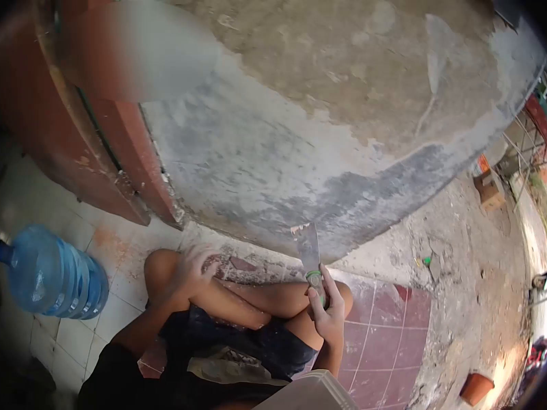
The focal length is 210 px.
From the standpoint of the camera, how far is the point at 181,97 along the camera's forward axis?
0.284 metres

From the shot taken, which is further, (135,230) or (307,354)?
(135,230)

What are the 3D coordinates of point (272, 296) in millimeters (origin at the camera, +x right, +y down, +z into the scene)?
(0, 276, 591)

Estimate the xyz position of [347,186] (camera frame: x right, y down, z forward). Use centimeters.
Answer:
(13.2, -3.3, 35.8)

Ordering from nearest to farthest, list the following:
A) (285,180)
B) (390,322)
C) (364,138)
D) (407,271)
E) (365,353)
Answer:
(364,138)
(285,180)
(365,353)
(390,322)
(407,271)

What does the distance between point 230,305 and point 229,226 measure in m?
0.256

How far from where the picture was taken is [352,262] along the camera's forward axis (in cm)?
83.7

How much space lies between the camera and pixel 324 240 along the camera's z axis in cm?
56.3

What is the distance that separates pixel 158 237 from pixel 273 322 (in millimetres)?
520

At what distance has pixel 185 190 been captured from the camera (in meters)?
0.557

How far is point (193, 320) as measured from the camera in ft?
1.565

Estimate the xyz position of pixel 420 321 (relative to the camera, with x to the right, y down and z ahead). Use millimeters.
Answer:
(708, 545, 701)

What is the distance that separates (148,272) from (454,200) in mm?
1899

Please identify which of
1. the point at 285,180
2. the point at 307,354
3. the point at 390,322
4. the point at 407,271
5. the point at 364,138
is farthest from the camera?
the point at 407,271

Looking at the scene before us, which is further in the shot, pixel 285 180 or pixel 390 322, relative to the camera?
pixel 390 322

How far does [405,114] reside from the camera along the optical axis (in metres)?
0.205

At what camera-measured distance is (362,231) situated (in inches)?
18.40

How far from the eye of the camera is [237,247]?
0.770 m

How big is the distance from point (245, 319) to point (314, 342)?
0.720ft

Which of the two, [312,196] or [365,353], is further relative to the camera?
[365,353]

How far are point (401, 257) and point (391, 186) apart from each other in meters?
0.771

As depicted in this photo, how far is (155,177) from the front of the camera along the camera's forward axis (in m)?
0.453

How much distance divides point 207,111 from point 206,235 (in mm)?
555
